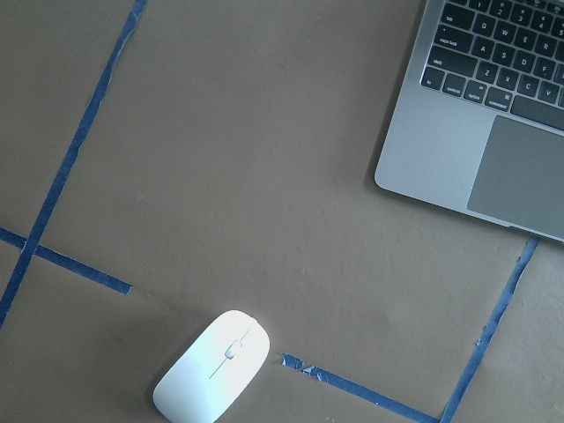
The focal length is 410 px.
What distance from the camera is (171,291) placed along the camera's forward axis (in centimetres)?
35.5

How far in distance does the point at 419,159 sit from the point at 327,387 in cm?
21.6

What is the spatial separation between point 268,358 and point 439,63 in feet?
0.969

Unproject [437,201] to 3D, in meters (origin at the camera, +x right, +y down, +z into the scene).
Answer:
(0.135, -0.011, 0.356)

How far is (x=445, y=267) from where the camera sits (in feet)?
1.186

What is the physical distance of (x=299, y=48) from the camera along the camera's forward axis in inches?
13.78

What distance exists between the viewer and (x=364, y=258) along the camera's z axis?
35.9cm

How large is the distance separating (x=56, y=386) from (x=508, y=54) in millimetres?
486

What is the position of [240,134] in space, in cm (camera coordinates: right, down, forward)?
(-3.6, -6.8, 35.2)

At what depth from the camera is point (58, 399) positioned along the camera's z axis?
0.356 meters

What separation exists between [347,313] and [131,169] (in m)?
0.224

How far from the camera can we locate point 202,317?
357 mm

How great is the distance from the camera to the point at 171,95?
0.348 meters

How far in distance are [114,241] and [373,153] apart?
0.236m

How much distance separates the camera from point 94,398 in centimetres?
35.7

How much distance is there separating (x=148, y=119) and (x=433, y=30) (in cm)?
25.4

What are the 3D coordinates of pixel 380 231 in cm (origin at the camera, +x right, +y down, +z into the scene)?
(8.6, 1.5, 35.9)

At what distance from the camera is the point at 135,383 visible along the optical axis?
1.172 ft
